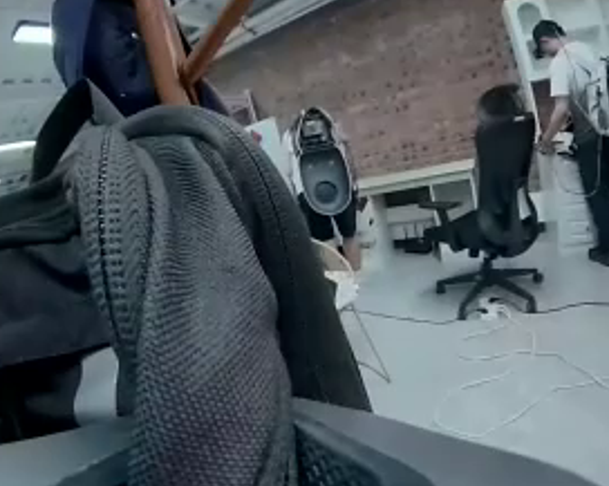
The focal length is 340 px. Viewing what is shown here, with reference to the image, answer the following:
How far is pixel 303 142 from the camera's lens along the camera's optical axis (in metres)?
2.175

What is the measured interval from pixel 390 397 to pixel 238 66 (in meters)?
3.509

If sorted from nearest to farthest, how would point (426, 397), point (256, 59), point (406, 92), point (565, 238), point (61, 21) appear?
point (61, 21) → point (426, 397) → point (565, 238) → point (406, 92) → point (256, 59)

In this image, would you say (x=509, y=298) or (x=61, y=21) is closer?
(x=61, y=21)

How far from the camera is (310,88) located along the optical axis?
10.499 feet

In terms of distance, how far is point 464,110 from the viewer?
2695mm

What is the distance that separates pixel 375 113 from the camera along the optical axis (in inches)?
118.57

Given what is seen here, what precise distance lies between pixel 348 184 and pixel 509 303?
120.6 cm

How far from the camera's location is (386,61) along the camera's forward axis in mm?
2837

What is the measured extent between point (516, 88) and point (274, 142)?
6.438ft

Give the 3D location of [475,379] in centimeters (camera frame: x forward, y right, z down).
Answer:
(138.7, 76.1, 59.3)

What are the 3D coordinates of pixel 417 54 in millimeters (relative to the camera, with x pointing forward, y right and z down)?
(2713, 1027, -1625)

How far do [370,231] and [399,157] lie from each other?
2.591 feet

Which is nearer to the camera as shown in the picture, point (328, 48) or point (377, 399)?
point (377, 399)

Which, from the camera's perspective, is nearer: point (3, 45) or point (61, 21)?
point (61, 21)

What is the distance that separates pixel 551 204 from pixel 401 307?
1.605 m

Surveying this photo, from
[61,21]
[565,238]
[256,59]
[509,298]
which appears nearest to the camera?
[61,21]

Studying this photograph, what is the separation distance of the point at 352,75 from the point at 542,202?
203.7 cm

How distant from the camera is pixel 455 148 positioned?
2813 millimetres

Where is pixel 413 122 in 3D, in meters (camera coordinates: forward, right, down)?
(2.899, 0.984, -1.064)

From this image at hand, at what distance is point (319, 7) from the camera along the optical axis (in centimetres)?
284.1

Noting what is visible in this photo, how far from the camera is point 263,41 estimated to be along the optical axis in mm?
3239

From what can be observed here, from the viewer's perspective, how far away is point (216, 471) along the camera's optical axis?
0.068 m
